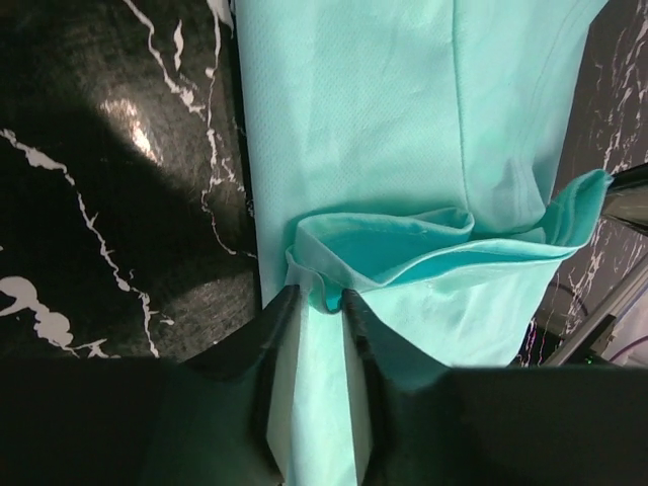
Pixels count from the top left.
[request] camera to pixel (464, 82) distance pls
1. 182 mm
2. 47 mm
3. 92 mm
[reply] 1.
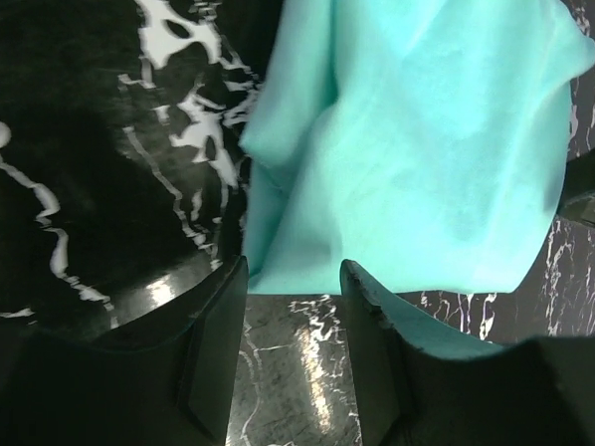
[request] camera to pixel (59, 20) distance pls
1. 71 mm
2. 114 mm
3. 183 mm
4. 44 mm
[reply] 2.
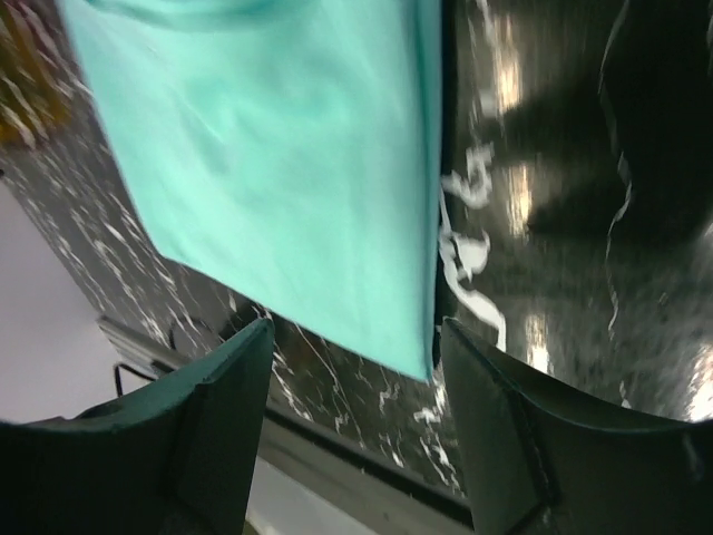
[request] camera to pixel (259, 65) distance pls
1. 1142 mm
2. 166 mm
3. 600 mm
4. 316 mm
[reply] 2.
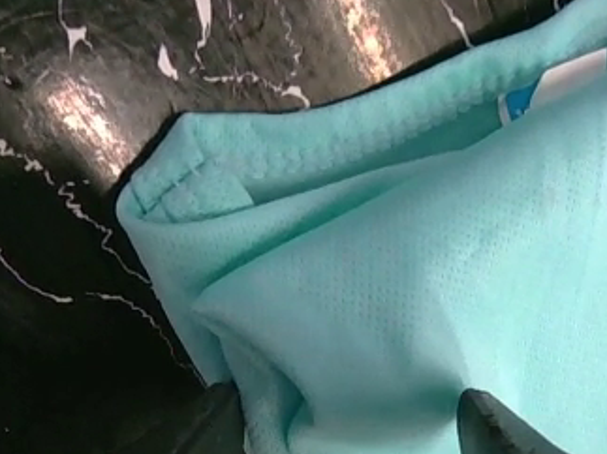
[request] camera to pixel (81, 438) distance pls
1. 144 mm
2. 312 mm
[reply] 1.
